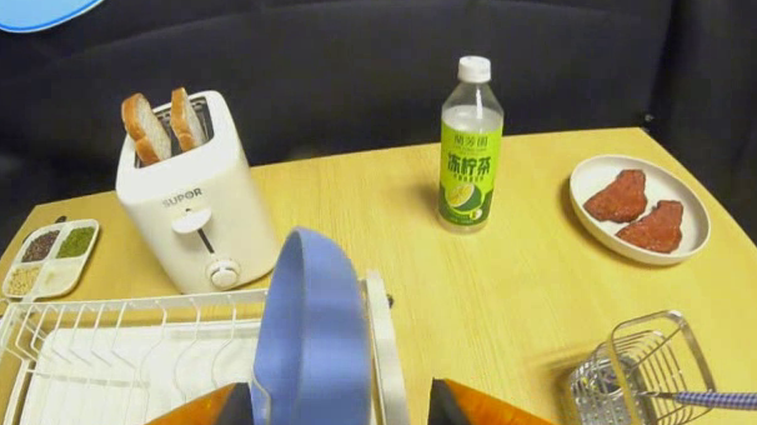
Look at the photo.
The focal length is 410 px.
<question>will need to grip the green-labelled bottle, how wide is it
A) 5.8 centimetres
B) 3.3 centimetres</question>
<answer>A</answer>
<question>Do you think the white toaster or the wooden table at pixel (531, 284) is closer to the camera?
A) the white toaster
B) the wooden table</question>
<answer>A</answer>
